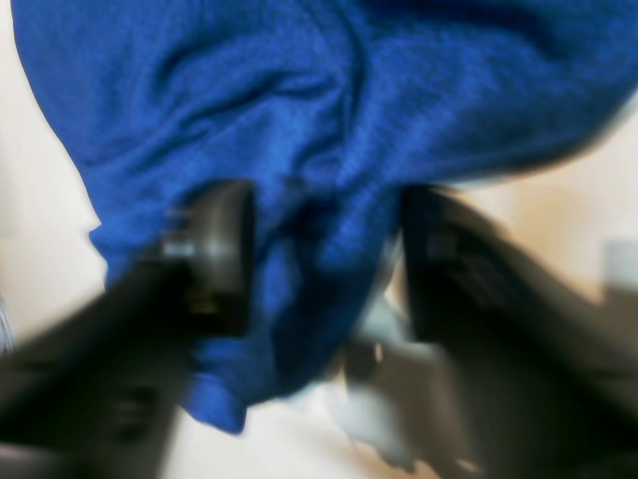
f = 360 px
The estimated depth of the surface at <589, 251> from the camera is 8.0 cm.
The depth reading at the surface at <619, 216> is 7.5 cm.
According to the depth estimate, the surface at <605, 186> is 7.6 cm from the camera.
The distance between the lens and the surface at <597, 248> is 7.9 cm.
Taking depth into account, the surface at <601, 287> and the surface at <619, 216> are 1.6 cm apart.
